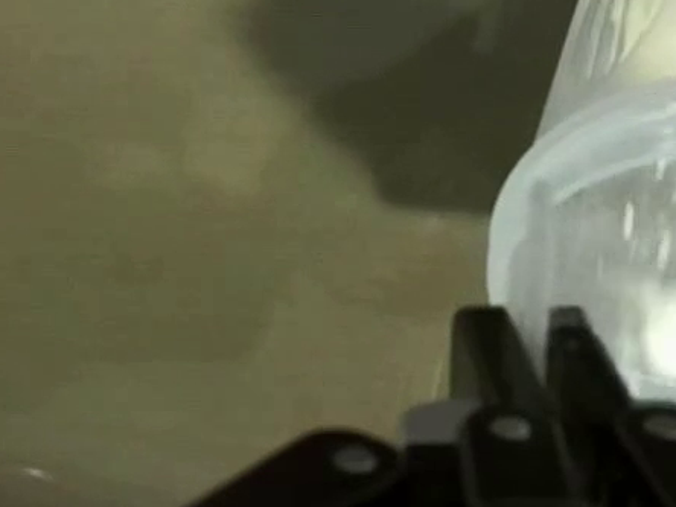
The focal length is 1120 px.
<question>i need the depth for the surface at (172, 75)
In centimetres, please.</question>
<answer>38.8</answer>
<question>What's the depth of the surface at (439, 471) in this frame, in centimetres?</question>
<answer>12.7</answer>
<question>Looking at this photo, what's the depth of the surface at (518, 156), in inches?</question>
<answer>14.7</answer>
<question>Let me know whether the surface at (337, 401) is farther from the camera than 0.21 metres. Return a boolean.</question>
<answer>true</answer>
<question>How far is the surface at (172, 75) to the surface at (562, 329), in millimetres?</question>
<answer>254</answer>
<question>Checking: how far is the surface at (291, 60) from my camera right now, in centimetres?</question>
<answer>37.1</answer>
